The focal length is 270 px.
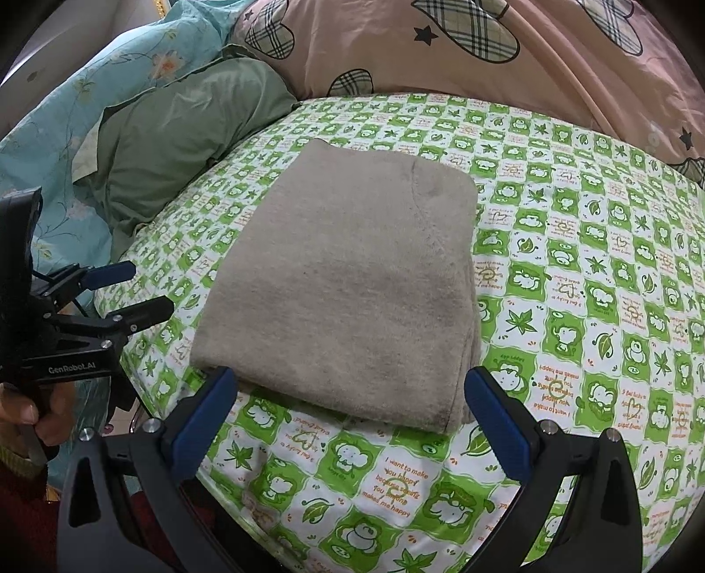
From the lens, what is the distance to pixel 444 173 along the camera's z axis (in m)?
0.272

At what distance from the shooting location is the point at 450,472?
0.435 ft

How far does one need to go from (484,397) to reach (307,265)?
16.4 centimetres

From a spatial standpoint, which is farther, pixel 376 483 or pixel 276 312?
pixel 276 312

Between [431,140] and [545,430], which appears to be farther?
[431,140]

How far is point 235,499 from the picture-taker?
0.167 m

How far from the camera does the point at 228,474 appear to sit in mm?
174

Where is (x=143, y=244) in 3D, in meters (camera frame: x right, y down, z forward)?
(-0.411, -0.085, 0.414)

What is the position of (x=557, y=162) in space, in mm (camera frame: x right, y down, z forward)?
(295, -180, 277)

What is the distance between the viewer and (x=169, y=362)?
239 millimetres

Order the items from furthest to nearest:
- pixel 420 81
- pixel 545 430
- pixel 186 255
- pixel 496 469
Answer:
pixel 420 81 > pixel 186 255 > pixel 496 469 > pixel 545 430

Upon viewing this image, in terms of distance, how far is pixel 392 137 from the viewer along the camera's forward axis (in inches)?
15.56

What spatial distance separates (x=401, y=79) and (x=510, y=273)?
472mm

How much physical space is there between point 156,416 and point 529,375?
385 mm

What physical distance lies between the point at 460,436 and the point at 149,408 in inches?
13.61

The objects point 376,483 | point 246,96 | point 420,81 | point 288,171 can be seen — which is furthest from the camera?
point 246,96

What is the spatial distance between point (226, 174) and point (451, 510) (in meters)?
0.606

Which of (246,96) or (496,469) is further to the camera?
(246,96)

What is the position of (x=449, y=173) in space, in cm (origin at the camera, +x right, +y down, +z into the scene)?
(10.8, -12.7, 27.2)

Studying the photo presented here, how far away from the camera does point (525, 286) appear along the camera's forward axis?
205mm

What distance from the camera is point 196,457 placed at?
0.223ft

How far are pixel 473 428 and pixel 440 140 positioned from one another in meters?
0.392

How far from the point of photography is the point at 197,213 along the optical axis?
420 millimetres
